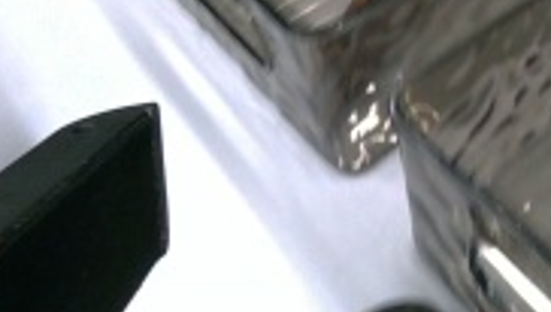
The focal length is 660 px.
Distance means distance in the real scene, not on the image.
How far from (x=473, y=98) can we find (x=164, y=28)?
0.545 feet

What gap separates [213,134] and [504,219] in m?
0.150

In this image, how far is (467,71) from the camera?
0.171 m

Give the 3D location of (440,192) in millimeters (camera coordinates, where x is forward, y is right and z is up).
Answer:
(160, 41, -9)

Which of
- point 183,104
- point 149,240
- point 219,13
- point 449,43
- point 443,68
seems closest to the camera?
point 149,240

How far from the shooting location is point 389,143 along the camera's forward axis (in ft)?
0.770

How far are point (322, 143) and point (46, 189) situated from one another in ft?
0.540

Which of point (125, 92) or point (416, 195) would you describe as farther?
point (125, 92)

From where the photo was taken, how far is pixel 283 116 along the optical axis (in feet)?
0.861

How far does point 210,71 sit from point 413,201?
0.422 ft

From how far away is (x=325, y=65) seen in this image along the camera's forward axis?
0.187 metres

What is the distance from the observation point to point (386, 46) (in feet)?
0.634

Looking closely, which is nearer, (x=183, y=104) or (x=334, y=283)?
(x=334, y=283)

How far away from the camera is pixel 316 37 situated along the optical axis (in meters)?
0.178

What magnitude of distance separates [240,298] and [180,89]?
0.319 feet

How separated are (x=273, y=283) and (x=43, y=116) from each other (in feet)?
0.420

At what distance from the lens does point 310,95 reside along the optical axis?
20.6cm

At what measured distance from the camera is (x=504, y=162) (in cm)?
22.7

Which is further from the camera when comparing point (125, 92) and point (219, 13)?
point (125, 92)

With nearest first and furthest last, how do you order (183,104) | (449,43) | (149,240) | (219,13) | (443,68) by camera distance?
(149,240) < (443,68) < (449,43) < (219,13) < (183,104)

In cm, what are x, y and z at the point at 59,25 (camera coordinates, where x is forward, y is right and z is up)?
(32.2, -9.8, 6.1)

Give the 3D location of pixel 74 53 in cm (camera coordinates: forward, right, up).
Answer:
(30.9, -8.7, 4.7)

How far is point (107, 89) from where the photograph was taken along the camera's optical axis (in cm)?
29.2
